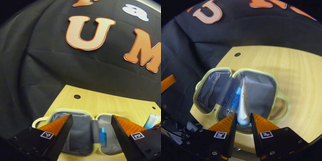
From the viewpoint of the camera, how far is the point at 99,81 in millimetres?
492

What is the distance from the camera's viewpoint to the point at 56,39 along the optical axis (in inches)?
15.99

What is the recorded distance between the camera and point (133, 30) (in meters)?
0.28

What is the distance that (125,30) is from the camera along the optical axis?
30.5 centimetres

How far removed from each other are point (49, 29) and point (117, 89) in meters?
0.66

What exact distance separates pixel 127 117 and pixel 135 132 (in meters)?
0.30

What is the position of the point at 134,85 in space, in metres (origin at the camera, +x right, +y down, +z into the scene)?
(0.370, 0.037, 0.448)

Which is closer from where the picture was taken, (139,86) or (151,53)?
(151,53)

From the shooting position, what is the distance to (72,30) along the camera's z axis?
1.158 feet

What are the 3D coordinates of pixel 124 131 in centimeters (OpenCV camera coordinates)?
(5.7, 8.2, 7.3)

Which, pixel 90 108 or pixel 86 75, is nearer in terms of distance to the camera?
pixel 90 108

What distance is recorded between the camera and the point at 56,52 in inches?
17.69

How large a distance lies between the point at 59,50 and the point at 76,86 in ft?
0.93

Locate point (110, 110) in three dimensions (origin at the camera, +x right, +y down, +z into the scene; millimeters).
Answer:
(148, 172, 349)

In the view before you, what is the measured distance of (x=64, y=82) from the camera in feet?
1.74

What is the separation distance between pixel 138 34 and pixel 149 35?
7.5cm

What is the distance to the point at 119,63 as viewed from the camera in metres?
0.42

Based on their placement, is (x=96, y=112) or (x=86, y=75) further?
(x=86, y=75)

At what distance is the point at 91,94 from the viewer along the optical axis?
1.537 ft

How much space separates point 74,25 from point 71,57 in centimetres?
22.3

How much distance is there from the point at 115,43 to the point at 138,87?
37.4 centimetres
